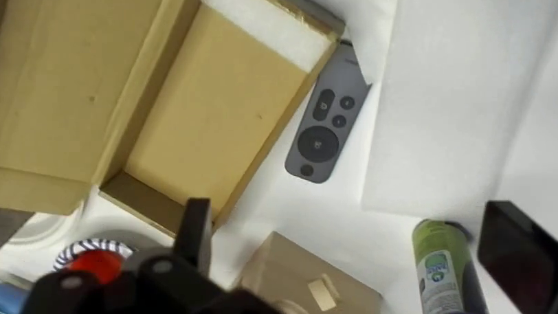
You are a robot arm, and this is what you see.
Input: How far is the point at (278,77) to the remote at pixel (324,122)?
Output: Around 2.3 inches
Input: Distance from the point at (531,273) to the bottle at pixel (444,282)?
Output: Around 12.1 inches
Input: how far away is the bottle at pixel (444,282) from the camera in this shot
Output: Around 16.7 inches
